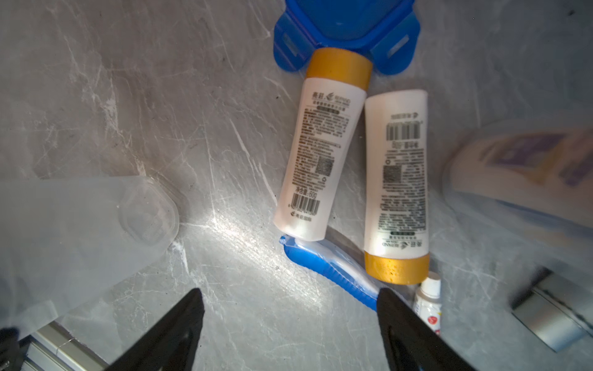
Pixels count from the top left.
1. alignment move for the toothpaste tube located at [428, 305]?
About 9.7 cm to the right and 5.1 cm down.
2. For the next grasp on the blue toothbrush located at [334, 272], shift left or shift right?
Hmm, right.
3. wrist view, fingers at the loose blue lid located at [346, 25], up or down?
Needs to go up.
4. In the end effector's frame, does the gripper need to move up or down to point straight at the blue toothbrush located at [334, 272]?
In the end effector's frame, the vertical direction toward the blue toothbrush located at [334, 272] is down.
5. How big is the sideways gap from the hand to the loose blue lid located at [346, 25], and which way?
Roughly 3.6 cm to the right.
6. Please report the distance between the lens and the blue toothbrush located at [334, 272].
Roughly 15.7 cm.
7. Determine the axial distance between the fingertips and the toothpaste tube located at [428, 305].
3.3 cm in the pointing direction.
